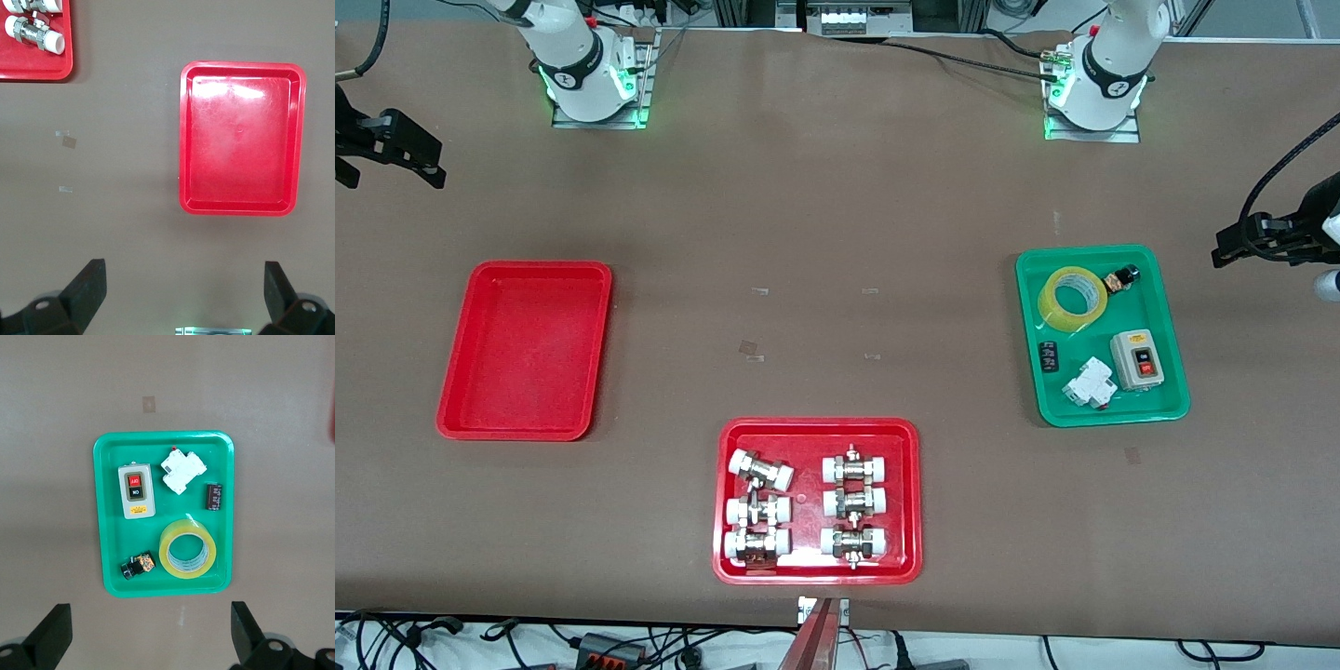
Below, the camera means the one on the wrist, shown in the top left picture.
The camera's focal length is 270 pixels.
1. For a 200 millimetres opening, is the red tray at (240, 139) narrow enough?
No
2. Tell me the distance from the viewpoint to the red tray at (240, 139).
Looking through the camera, the red tray at (240, 139) is about 614 millimetres away.
